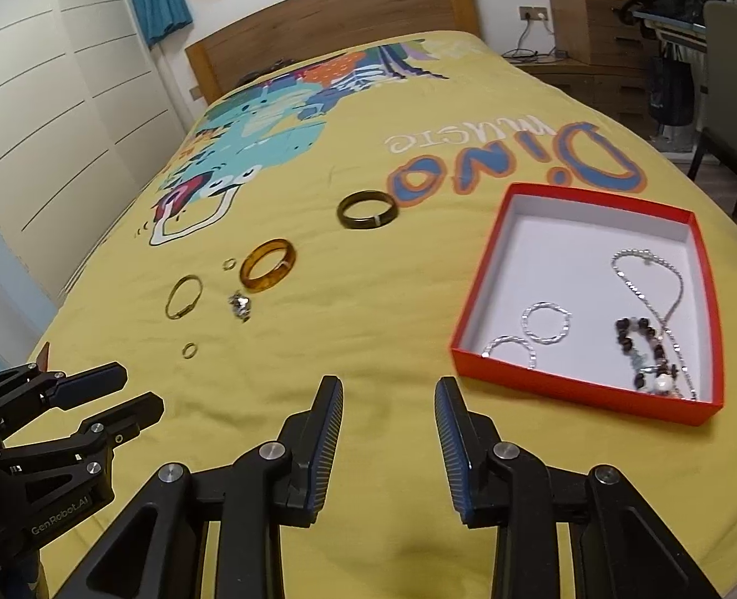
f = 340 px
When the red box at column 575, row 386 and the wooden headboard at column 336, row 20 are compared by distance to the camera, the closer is the red box.
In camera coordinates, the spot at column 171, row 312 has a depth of forty-one centimetres.
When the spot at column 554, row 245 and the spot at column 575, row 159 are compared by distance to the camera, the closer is the spot at column 554, row 245.
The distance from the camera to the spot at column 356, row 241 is thirty-eight centimetres.
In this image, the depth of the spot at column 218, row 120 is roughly one hundred twenty-eight centimetres.
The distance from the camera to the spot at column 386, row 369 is twenty-six centimetres.
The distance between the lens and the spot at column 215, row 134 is one hundred eleven centimetres.
